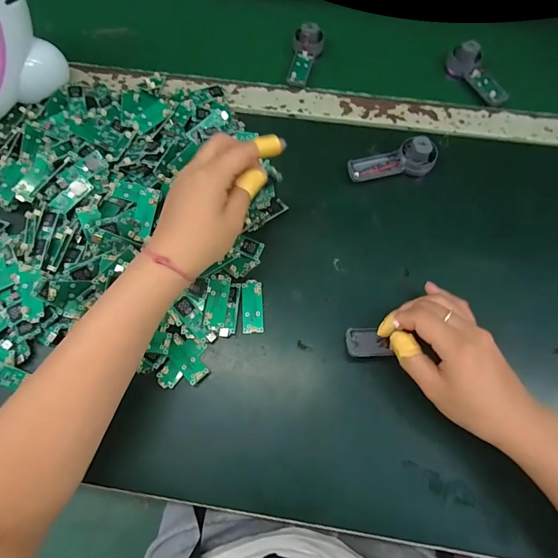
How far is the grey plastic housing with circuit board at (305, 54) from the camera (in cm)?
45.0
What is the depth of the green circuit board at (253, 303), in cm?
34.5
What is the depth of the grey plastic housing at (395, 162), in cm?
38.6
